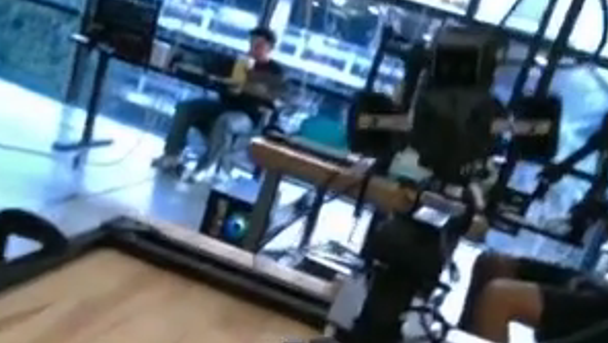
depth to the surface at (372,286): 30.8 inches.
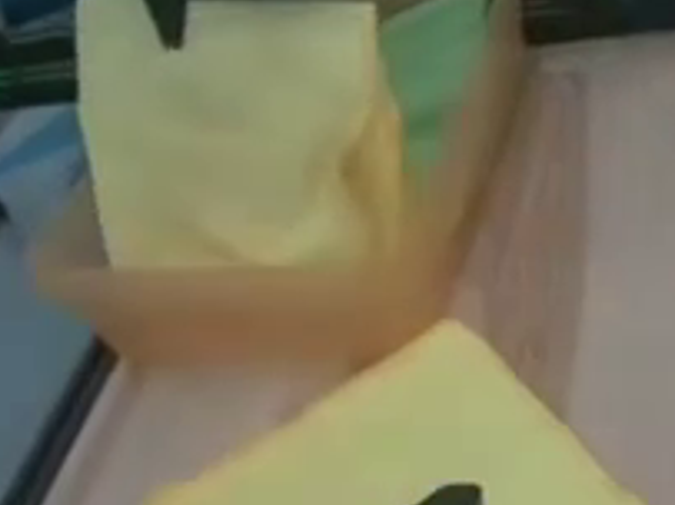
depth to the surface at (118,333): 21.1 inches.
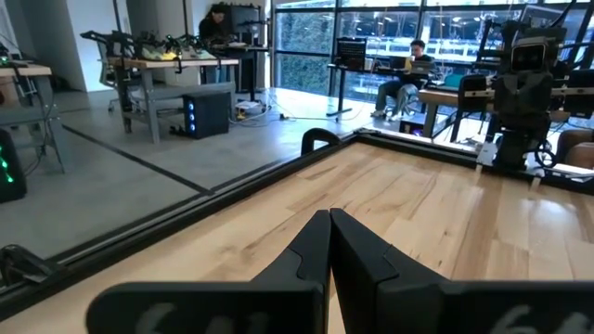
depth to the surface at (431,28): 153.4 inches.
